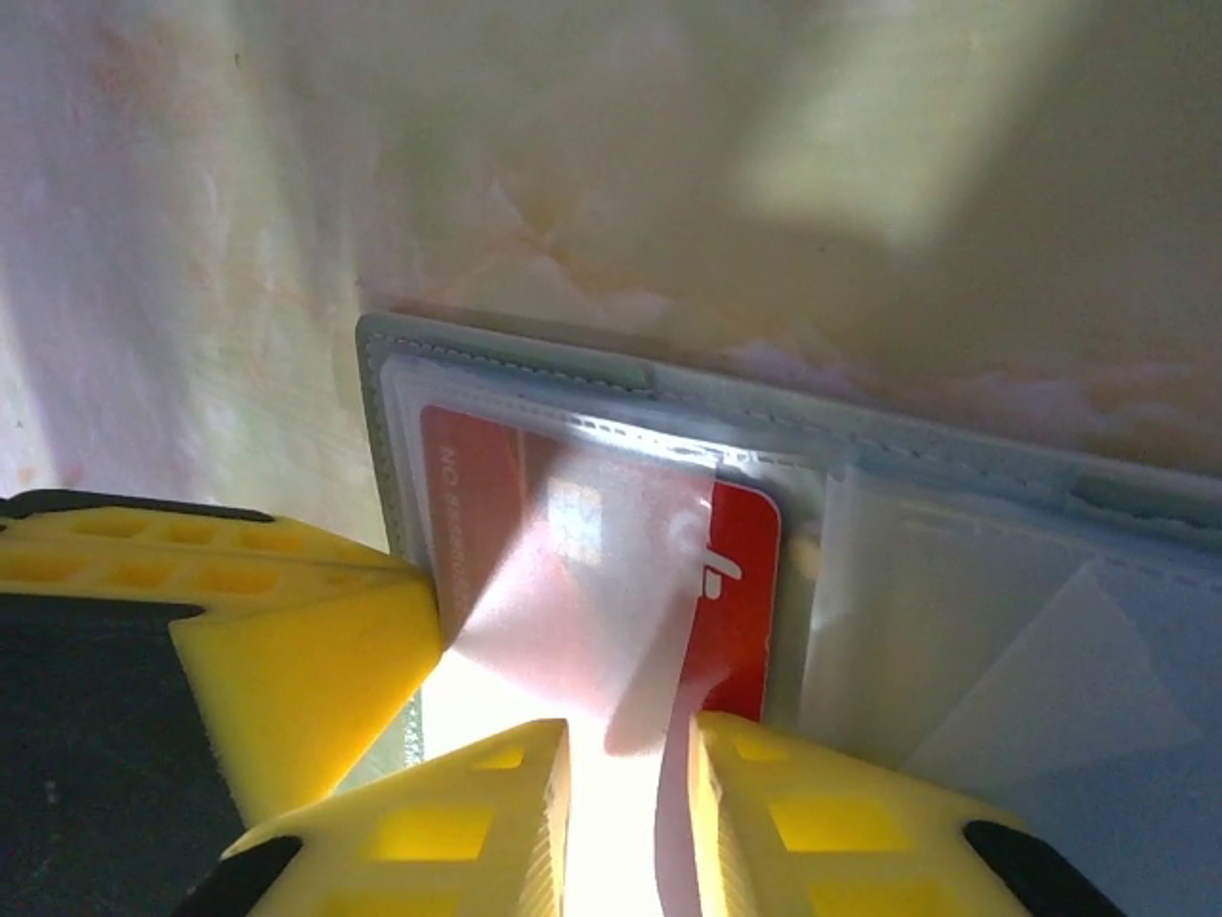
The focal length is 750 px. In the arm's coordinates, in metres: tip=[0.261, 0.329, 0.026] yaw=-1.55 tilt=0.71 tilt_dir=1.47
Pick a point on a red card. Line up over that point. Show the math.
Red card: at (573, 556)
Where the gripper would land: (661, 724)
Error right in the image: about -0.014 m
Error up in the image: about 0.020 m
Image right, in the arm's axes = (cos(yaw), sin(yaw)) = (cos(-1.55), sin(-1.55)) = (0.021, -1.000)
Image up, in the arm's axes = (-sin(yaw), cos(yaw)) = (1.000, 0.021)
Move = error right * image right + error up * image up = -0.014 * (0.021, -1.000) + 0.020 * (1.000, 0.021) = (0.020, 0.014) m
Target = tip + move = (0.261, 0.329) + (0.020, 0.014) = (0.281, 0.343) m
Length of the move = sqrt(0.020^2 + 0.014^2) = 0.024 m
Lined up already (within 0.02 m)? 0.024 >= 0.02, so no
